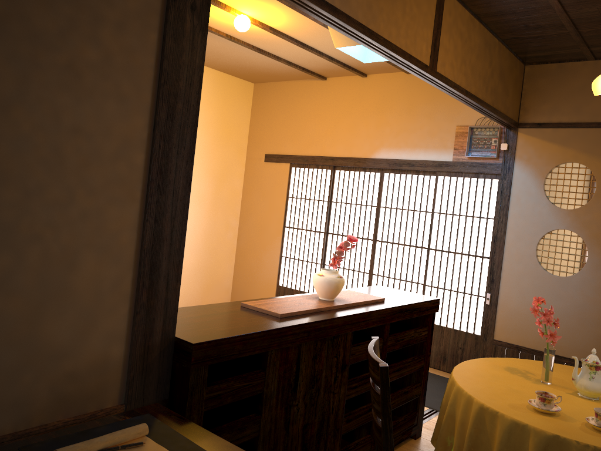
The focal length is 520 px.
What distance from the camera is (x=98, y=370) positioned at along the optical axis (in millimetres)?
1742

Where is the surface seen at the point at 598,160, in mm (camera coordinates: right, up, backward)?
(2555, 427, -4463)

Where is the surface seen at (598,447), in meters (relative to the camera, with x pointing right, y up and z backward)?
(1.18, -0.94, -2.06)

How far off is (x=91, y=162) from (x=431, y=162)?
4280 mm

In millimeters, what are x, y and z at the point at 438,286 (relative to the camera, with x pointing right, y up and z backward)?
(1405, -774, -5310)

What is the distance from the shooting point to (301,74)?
20.6ft

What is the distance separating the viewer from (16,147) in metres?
1.47

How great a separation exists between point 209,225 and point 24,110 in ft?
17.3

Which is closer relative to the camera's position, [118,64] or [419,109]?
[118,64]

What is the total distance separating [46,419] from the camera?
1618 millimetres

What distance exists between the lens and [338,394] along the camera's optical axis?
2734 millimetres

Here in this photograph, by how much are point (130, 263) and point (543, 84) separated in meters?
4.31

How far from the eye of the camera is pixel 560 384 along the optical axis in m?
2.84

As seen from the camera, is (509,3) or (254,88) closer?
(509,3)

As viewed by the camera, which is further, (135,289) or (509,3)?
(509,3)

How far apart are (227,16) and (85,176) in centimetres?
329

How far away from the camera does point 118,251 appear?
176 cm

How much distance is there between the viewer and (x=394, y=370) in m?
3.21

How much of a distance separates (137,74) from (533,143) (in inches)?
160

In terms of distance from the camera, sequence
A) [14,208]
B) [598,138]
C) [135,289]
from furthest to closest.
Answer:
[598,138]
[135,289]
[14,208]

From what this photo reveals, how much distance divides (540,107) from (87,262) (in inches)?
173

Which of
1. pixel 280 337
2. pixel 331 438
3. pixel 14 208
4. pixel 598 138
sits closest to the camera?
pixel 14 208

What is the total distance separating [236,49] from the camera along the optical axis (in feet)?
18.2
